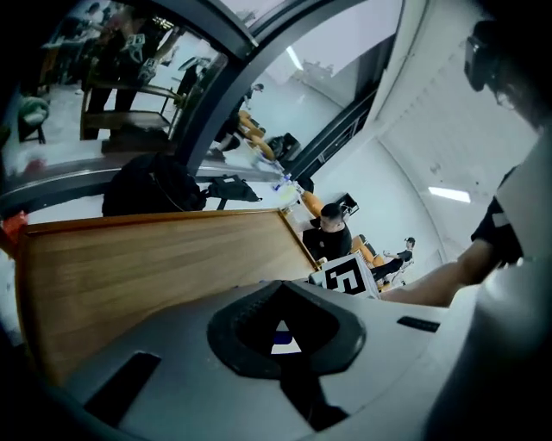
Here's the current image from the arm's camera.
Which has the lower depth value, point [365, 189] or point [244, 303]?
Answer: Point [244, 303].
what is distance of point [396, 210] to the camera
Answer: 9.4 feet.
Is it the case that point [351, 121] is closer to the camera than point [371, 226]?
Answer: Yep.
What's the camera depth reading for point [187, 205]?
Answer: 1.6 feet.
Point [351, 121] to point [244, 303], how far?
Answer: 7.5 feet.
Please tell me the depth of point [357, 144] as seen from the camera.
Answer: 7.4 feet.
How far from point [365, 189] is point [371, 226]?
Answer: 3.5 feet.
